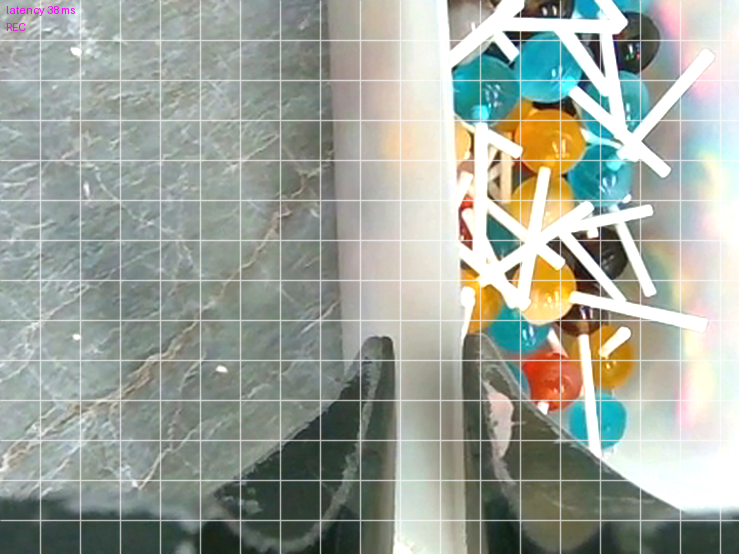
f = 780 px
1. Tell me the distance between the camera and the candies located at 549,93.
Relative to the camera, the candies located at 549,93 sit at a depth of 0.155m.
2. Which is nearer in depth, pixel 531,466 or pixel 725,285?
When pixel 531,466 and pixel 725,285 are compared by distance to the camera, the closer is pixel 531,466.
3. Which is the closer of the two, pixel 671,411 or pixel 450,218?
Out of pixel 671,411 and pixel 450,218, closest to the camera is pixel 450,218.
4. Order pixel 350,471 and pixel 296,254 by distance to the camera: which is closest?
Of the two, pixel 350,471 and pixel 296,254, the one nearest the camera is pixel 350,471.
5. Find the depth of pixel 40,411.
The photo places pixel 40,411 at a depth of 0.159m.
